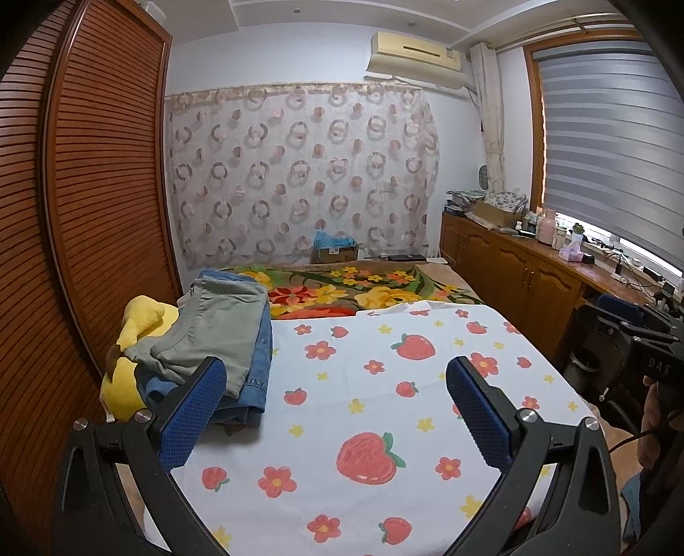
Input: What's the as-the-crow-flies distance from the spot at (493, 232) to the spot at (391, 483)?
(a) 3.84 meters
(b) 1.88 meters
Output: (b)
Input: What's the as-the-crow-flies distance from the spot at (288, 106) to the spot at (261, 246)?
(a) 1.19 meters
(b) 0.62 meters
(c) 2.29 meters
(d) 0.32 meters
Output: (a)
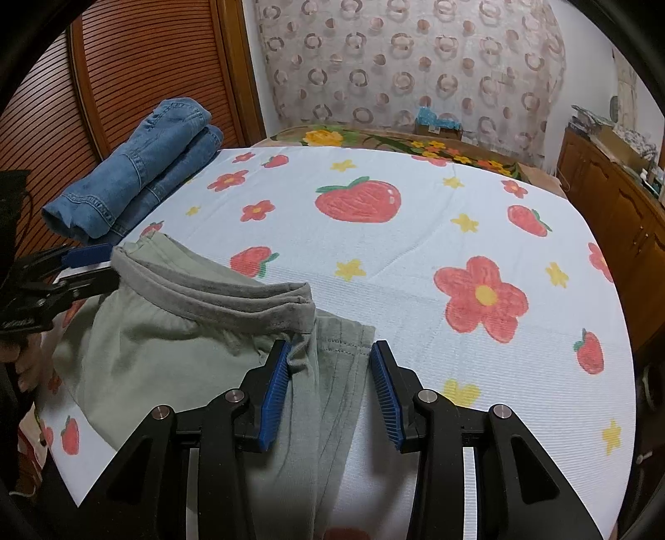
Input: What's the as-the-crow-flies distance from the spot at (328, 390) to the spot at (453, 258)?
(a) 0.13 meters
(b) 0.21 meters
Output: (a)
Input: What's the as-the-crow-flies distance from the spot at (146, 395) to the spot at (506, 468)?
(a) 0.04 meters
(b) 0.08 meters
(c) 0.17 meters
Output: (c)
